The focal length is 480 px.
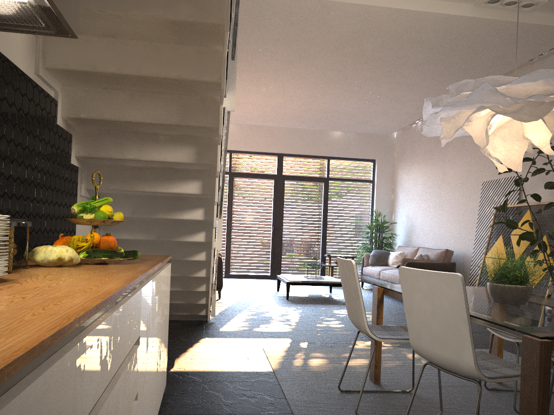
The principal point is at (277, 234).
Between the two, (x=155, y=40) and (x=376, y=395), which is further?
(x=376, y=395)

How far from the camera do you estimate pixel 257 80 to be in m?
7.41

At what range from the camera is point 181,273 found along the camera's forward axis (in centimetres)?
443

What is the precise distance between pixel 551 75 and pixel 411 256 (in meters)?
7.10

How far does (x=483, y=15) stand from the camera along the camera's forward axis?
5052mm

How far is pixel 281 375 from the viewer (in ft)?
11.6

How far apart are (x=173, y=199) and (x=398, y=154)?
8521 millimetres

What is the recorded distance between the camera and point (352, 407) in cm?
294

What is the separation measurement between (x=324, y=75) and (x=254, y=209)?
452 cm

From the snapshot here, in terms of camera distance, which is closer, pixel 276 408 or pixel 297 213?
pixel 276 408

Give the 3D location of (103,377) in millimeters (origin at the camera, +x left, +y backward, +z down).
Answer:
(403, -1110, 333)

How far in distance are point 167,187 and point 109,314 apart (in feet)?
7.12

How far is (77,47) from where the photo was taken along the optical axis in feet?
7.66

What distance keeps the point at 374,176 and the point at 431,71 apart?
15.6 feet

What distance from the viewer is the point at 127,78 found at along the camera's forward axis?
95.7 inches

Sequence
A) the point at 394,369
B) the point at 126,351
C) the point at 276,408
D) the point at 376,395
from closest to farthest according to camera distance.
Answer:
the point at 126,351
the point at 276,408
the point at 376,395
the point at 394,369

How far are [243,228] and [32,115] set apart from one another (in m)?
8.80

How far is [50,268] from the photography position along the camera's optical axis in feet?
5.98

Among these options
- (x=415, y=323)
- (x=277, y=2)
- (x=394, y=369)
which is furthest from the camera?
(x=277, y=2)

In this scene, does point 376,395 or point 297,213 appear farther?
point 297,213

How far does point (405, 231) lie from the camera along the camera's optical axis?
1055 centimetres

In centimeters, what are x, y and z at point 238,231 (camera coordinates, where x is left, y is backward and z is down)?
(87, -1097, -5)

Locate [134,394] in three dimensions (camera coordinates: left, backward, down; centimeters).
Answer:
(49, -164, 55)
